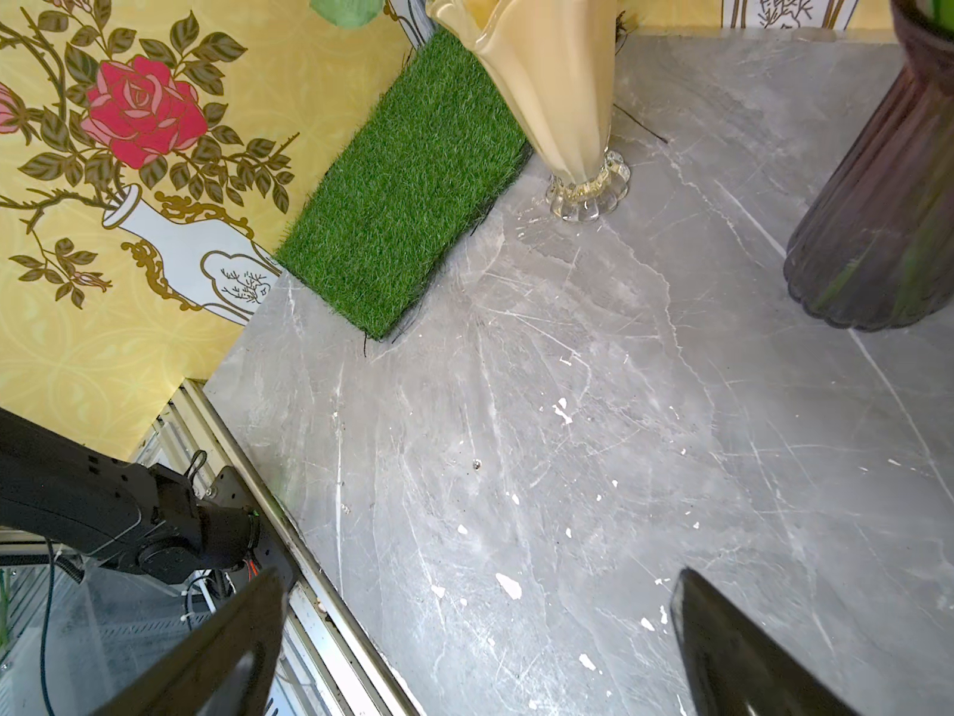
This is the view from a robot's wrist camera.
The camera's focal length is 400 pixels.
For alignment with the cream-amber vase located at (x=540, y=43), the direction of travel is right.
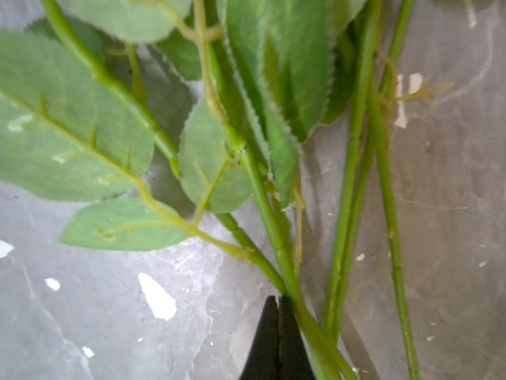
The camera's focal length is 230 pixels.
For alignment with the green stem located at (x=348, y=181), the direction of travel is right.
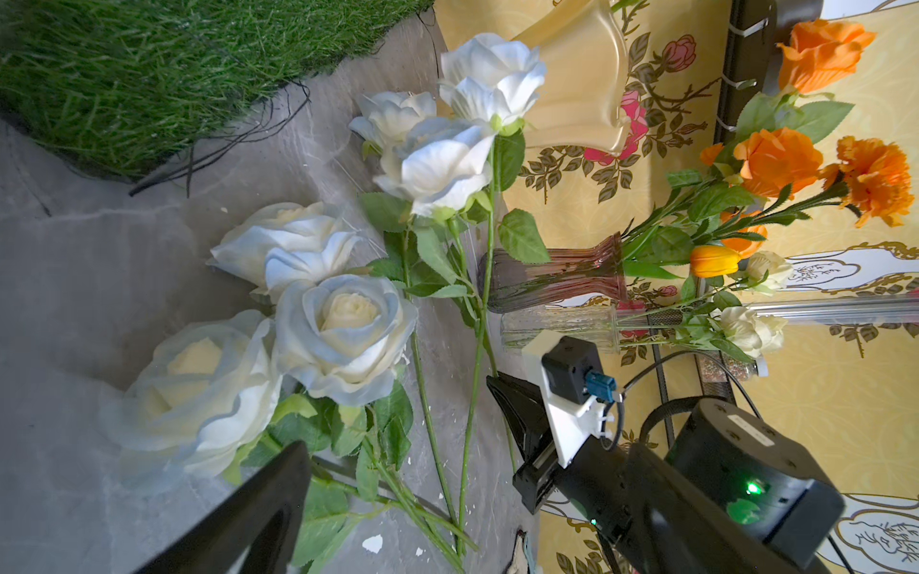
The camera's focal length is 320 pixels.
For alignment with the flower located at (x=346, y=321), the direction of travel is left.
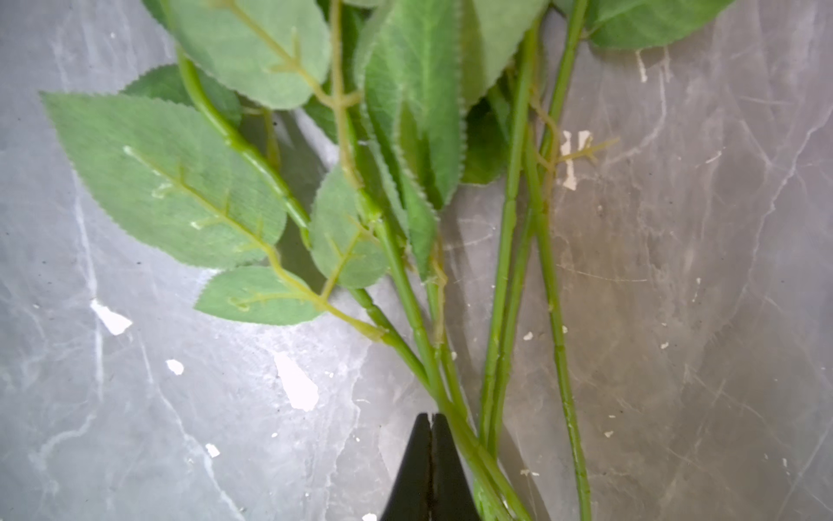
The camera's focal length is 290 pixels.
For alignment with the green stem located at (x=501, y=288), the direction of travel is right.
